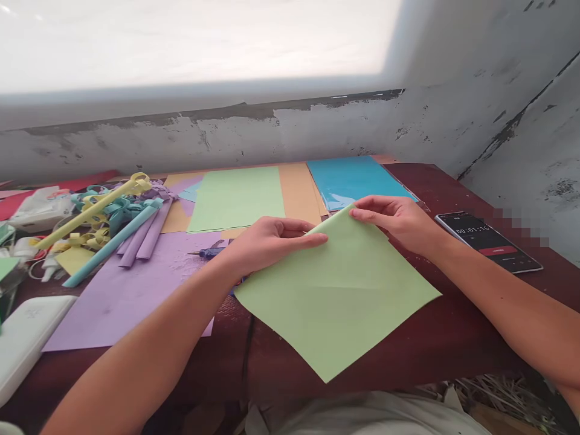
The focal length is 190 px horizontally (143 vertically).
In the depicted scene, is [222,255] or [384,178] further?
[384,178]

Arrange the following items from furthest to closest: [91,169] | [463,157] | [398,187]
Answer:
[463,157] → [91,169] → [398,187]

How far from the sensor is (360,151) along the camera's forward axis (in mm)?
668

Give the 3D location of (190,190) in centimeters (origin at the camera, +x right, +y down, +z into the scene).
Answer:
(-27.1, -9.8, 53.4)

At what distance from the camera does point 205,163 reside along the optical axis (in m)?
0.662

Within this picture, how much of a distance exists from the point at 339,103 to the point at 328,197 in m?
0.356

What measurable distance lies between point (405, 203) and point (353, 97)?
47.7 centimetres

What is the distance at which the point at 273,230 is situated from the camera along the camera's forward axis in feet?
0.776

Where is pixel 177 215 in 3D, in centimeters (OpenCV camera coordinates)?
(-26.7, -0.6, 46.3)

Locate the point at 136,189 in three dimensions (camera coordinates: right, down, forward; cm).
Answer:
(-36.3, -8.6, 46.7)

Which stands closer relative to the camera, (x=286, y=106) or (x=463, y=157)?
(x=286, y=106)

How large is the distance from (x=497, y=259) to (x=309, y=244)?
33.3cm

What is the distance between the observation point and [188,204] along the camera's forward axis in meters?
0.488

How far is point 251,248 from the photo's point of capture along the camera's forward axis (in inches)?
8.29

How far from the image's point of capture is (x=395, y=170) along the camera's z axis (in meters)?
0.533

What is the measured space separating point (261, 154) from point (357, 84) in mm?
349

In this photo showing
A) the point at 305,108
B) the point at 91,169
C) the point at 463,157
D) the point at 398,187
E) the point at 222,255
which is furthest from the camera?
the point at 463,157

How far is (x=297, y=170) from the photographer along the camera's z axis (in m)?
0.566

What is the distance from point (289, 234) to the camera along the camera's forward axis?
25.9 centimetres

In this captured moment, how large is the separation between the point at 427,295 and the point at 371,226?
14.8 cm

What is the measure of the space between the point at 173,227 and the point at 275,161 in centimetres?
42.1

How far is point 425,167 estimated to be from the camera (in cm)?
55.1

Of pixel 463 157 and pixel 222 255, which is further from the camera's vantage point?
pixel 463 157
